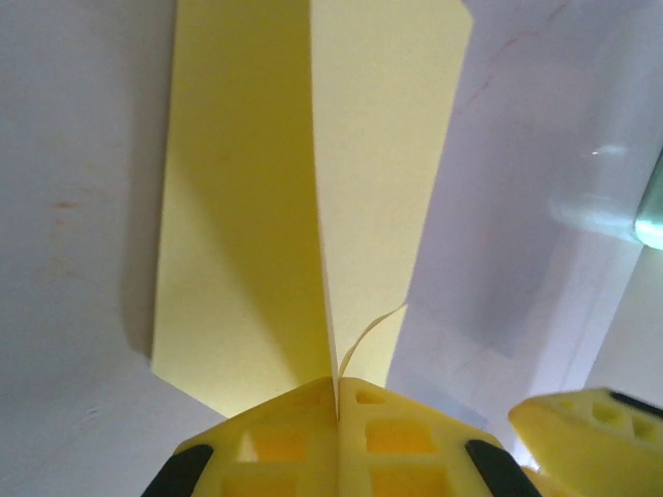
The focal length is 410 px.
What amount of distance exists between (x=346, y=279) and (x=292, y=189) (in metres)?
0.040

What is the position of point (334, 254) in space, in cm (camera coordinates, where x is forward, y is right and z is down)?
(12.3, 0.1, 0.2)

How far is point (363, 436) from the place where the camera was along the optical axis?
0.066 metres

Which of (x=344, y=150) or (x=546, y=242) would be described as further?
(x=546, y=242)

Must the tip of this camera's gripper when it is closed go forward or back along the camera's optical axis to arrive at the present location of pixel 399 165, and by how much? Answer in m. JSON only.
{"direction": "forward", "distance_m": 0.039}

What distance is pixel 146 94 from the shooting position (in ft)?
0.245

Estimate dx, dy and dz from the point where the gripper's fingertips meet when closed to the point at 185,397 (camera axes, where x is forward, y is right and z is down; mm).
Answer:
(10, -39, 3)

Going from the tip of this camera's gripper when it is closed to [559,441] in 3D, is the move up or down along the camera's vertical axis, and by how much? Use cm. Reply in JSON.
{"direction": "down", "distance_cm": 3.9}

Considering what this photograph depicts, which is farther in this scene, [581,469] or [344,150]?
[581,469]

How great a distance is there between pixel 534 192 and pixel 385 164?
0.431 feet

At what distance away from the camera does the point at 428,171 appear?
145 millimetres

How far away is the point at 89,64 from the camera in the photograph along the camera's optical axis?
67 millimetres

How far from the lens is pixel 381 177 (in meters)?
0.128

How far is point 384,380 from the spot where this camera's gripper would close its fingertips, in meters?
0.085

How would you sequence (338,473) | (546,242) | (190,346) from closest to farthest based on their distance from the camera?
(338,473)
(190,346)
(546,242)

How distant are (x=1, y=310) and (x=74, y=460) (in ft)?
0.132

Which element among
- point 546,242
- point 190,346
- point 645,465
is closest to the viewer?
point 190,346

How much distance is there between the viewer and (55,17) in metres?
0.063

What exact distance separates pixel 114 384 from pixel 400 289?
4.01 inches

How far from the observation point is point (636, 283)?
595 mm

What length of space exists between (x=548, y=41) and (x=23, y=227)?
0.662ft

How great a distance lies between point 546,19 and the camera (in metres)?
0.169

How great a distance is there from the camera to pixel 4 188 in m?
0.065

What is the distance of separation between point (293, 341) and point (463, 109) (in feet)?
0.334

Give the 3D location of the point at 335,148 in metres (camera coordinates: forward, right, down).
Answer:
(0.111, 0.001, -0.027)

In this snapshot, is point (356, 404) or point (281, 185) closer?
point (356, 404)

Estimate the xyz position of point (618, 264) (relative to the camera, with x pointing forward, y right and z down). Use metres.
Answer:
(0.477, 0.339, 0.020)
